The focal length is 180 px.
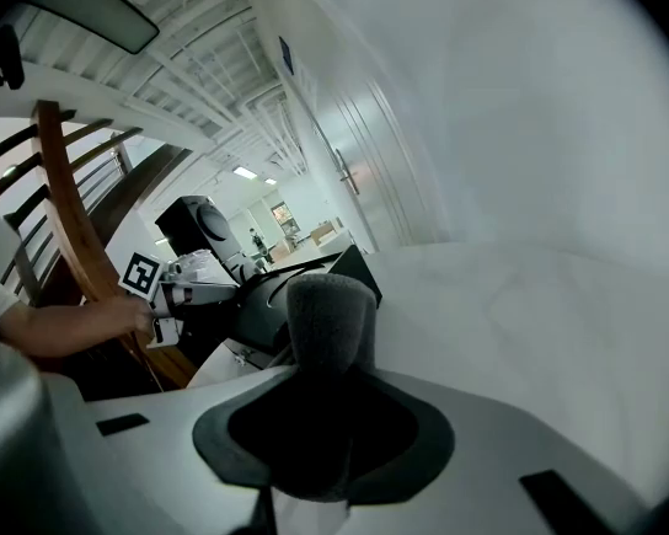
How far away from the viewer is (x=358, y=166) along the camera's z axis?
93.9cm

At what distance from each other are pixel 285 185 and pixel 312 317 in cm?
497.8

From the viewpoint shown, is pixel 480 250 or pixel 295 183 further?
pixel 295 183

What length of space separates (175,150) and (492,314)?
112.91 inches

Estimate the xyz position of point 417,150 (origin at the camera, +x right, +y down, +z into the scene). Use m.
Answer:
(0.202, -0.282, 0.390)

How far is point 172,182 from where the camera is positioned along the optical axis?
2233 mm

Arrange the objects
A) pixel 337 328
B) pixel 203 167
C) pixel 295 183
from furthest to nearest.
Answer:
pixel 295 183, pixel 203 167, pixel 337 328

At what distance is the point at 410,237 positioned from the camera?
749 millimetres

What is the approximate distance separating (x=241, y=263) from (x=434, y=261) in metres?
2.344

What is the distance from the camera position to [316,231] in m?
4.767

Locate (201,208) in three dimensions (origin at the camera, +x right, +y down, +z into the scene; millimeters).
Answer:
(-1583, -720, 1861)

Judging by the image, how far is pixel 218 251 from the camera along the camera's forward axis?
1811mm

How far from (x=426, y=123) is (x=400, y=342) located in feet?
1.340

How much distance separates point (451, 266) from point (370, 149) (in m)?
0.635

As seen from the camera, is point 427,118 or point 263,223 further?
point 263,223

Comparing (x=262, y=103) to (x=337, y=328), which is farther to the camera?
(x=262, y=103)

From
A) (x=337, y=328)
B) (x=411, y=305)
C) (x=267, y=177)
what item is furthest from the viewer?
(x=267, y=177)

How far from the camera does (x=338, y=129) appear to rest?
87.3 cm

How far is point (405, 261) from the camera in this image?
293 millimetres

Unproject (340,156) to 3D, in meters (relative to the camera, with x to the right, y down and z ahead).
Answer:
(0.044, -0.753, 1.159)

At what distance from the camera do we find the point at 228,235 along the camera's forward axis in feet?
7.196

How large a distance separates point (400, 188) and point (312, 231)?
4259 mm

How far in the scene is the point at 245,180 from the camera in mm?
3763
